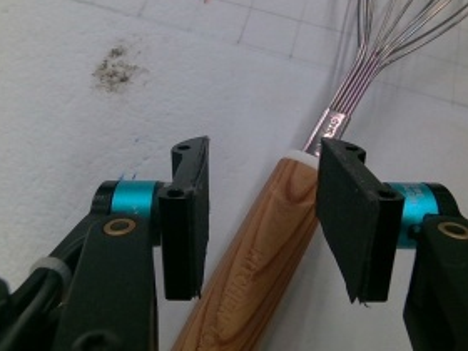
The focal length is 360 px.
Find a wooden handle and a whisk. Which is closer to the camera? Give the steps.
Wooden handle: at (228, 321), depth: about 11.5 cm
Whisk: at (400, 25), depth: about 16.6 cm
Depths: 11.5 < 16.6
Answer: wooden handle
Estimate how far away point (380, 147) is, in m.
0.147
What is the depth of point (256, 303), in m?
0.117
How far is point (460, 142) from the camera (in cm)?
14.8
